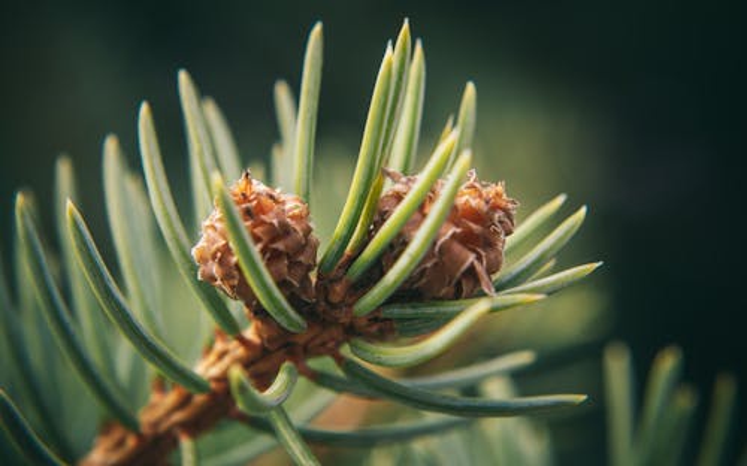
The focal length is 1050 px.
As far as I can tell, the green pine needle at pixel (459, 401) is 8 cm from the camera.
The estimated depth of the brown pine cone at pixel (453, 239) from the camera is 8 cm.
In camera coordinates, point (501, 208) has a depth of 8 cm.
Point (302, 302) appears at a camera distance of 8 cm.
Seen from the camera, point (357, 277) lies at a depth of 8 cm.
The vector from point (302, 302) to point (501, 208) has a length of 2 cm.
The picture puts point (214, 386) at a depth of 9 cm.
